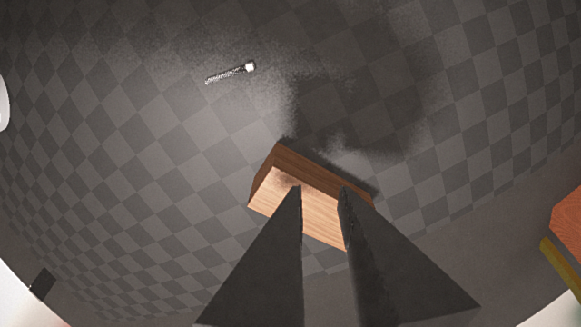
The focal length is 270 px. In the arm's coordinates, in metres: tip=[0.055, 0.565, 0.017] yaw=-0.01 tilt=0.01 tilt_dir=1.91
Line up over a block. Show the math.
Block: at (313, 193)
Where the gripper would land: (312, 148)
Gap right in the image ≈ -0.001 m
Gap up in the image ≈ -0.015 m
Image right, in the arm's axes = (cos(yaw), sin(yaw)) = (cos(-0.01), sin(-0.01)) = (1.000, -0.010)
Image up, in the arm's axes = (-sin(yaw), cos(yaw)) = (0.010, 1.000)
Move = gap right × image right + gap up × image up = -0.001 × (1.000, -0.010) + (-0.015) × (0.010, 1.000) = (-0.001, -0.015) m
New position = tip + move = (0.055, 0.565) + (-0.001, -0.015) = (0.054, 0.550) m
Distance to move = √((-0.001)² + (-0.015)²) = 0.015 m
Lined up to begin with (within 0.02 m)? 0.015 < 0.02, so yes
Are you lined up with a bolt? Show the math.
Bolt: at (231, 73)
Where the gripper would land: (312, 148)
Gap right in the image ≈ -0.064 m
Gap up in the image ≈ 0.064 m
Image right, in the arm's axes = (cos(yaw), sin(yaw)) = (cos(-0.01), sin(-0.01)) = (1.000, -0.010)
Image up, in the arm's axes = (-sin(yaw), cos(yaw)) = (0.010, 1.000)
Move = gap right × image right + gap up × image up = -0.064 × (1.000, -0.010) + 0.064 × (0.010, 1.000) = (-0.063, 0.065) m
New position = tip + move = (0.055, 0.565) + (-0.063, 0.065) = (-0.008, 0.630) m
Distance to move = √((-0.063)² + 0.065²) = 0.091 m
Lined up (within 0.02 m)? 0.091 ≥ 0.02, so no
